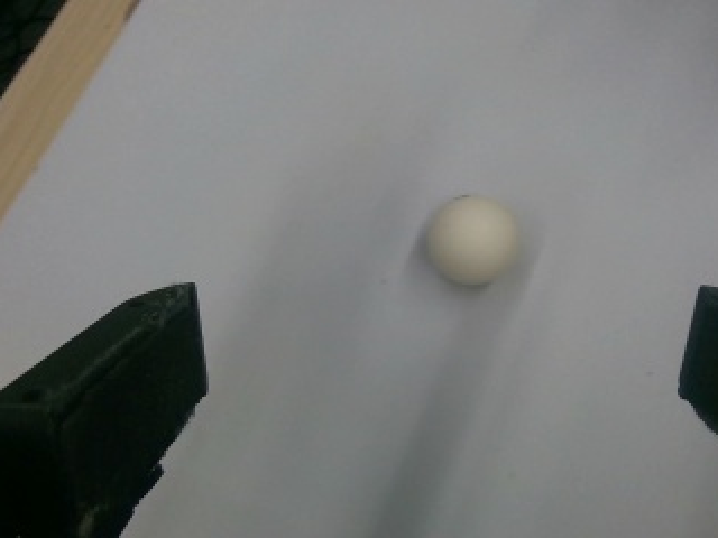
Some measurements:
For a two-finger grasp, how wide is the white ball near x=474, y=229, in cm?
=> about 3.9 centimeters
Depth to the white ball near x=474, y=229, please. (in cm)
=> about 20.6 centimeters
